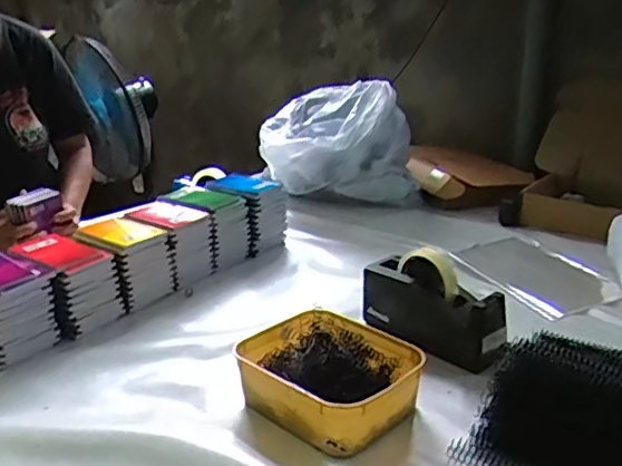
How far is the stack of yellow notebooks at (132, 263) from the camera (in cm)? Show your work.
Endpoints: (106, 216), (163, 297)
True size ≈ 16.1 cm
Apparent size = √((163 − 106)² + (297 − 216)²) = 99 px
Focal length ≈ 620 px
Distance from the camera = focal length × true size ÷ apparent size = 620 × 16.1 ÷ 99 = 100.8 cm
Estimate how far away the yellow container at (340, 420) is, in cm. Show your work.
Endpoints: (238, 342), (410, 415)
True size ≈ 21.8 cm
Apparent size = √((410 − 238)² + (415 − 342)²) = 187 px
Distance from the camera = focal length × true size ÷ apparent size = 620 × 21.8 ÷ 187 = 72.3 cm
